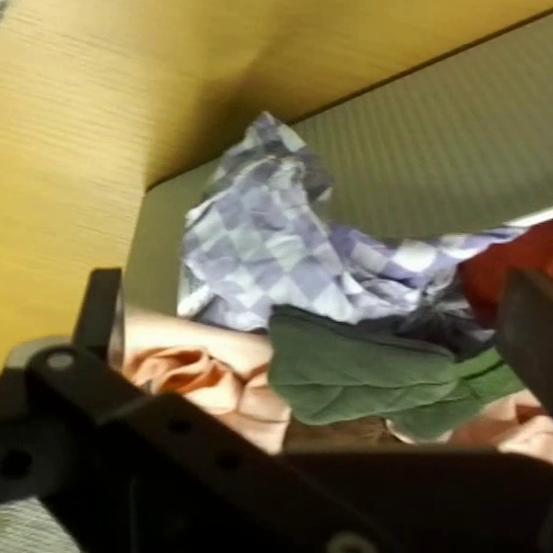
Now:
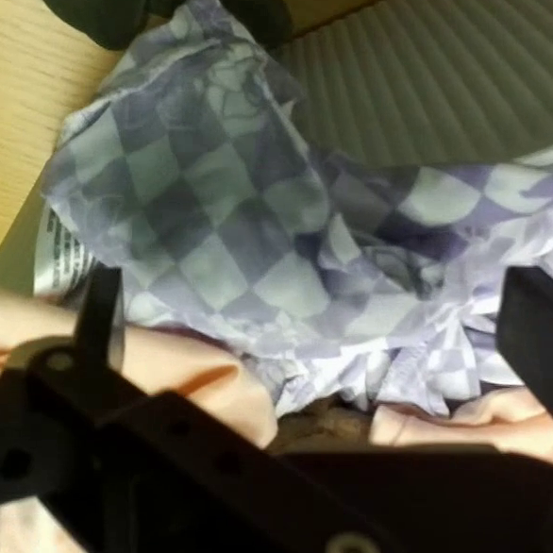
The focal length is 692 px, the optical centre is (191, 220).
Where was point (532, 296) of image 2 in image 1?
on the gripper
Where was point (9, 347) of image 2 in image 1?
[171, 346]
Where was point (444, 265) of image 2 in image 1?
[420, 293]
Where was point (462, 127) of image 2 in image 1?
[436, 211]
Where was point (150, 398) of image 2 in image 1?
on the gripper
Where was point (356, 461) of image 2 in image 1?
on the gripper
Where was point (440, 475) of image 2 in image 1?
on the gripper
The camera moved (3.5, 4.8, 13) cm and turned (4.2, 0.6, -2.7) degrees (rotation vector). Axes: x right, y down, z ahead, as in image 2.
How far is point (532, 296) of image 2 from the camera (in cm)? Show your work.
Same point in image 1: it moves with the camera, so can't triangulate
Depth ≈ 14.7 cm
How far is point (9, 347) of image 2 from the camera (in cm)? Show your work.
Same point in image 1: (171, 346)
Lens distortion: small
Corrected for the turn = (171, 346) rotated by (-4.2, -0.6, 2.7) degrees = (156, 398)
Parallax in x = 156 - 9 = 147 px
Pixels from centre = 156 - 191 = -35 px
Depth = (focal length * move right - pixels from centre * move ahead) / parallax = (692 * 3.5 - (-35) * 13) / 147 = (2422 - (-455)) / 147 = 2877 / 147 = 19.6 cm
